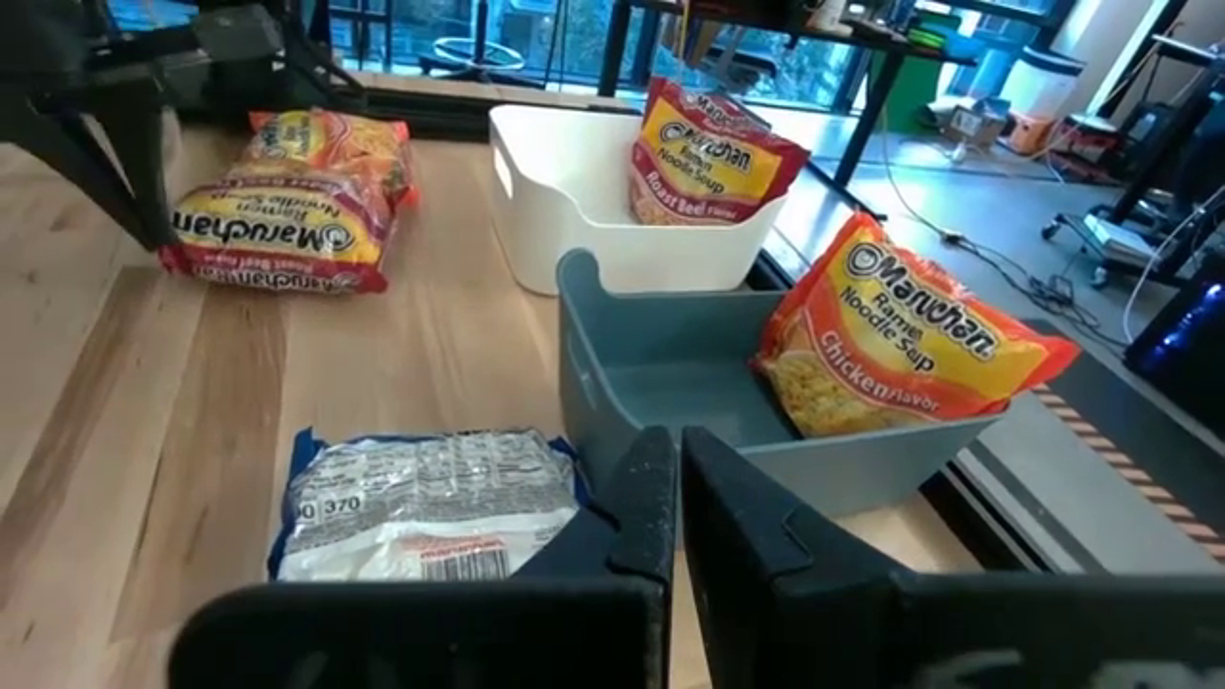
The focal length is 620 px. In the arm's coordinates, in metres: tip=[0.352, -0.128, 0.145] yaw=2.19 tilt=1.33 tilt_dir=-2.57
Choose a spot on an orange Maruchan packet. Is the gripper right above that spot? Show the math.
Orange Maruchan packet: pixel (890, 353)
Going straight down, the gripper lands: below the picture
Gap right in the picture ≈ 0.142 m
Gap up in the picture ≈ 0.179 m
Picture right, in the arm's axes = (cos(yaw), sin(yaw)) = (cos(2.19), sin(2.19)) = (-0.580, 0.814)
Picture up, in the arm's axes = (-sin(yaw), cos(yaw)) = (-0.814, -0.580)
Move = gap right × picture right + gap up × picture up = 0.142 × (-0.580, 0.814) + 0.179 × (-0.814, -0.580) = (-0.228, 0.012) m
New position = tip + move = (0.352, -0.128) + (-0.228, 0.012) = (0.124, -0.116) m
Length of the move = √((-0.228)² + 0.012²) = 0.228 m
Lined up (within 0.02 m)? 0.228 ≥ 0.02, so no
